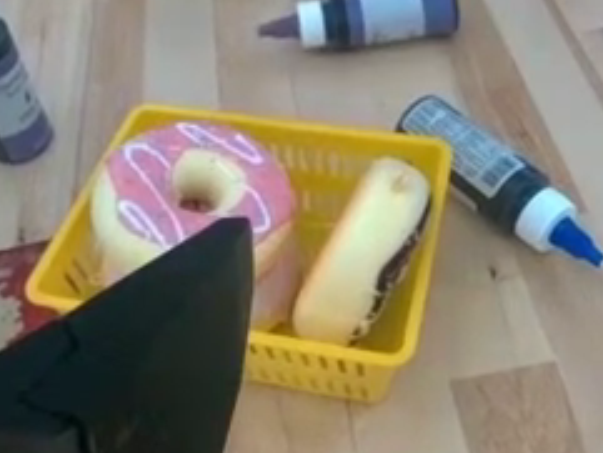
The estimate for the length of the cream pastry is 3 inches.
